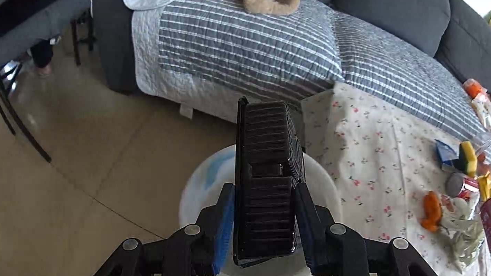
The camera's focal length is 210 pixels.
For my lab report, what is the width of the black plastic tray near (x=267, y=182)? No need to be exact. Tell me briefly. Somewhere near 3 centimeters.
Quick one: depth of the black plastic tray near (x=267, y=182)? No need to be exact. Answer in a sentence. Its depth is about 11 centimeters.
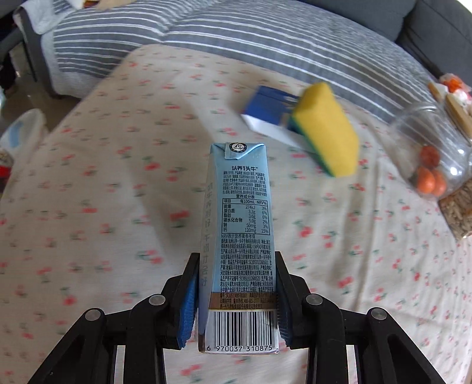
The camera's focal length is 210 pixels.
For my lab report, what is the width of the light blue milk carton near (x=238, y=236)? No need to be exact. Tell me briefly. Somewhere near 4 centimeters.
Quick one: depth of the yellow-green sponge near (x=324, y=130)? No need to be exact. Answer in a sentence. Its depth is about 17 centimeters.
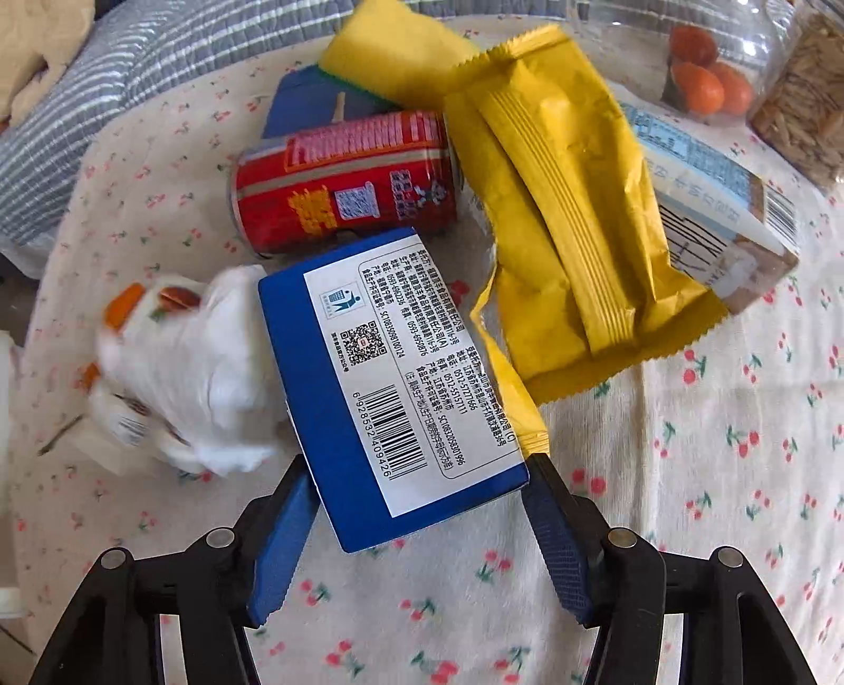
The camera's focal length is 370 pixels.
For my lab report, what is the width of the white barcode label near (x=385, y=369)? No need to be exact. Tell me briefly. Somewhere near 4 centimeters.
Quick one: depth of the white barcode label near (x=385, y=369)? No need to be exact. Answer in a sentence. Its depth is about 10 centimeters.
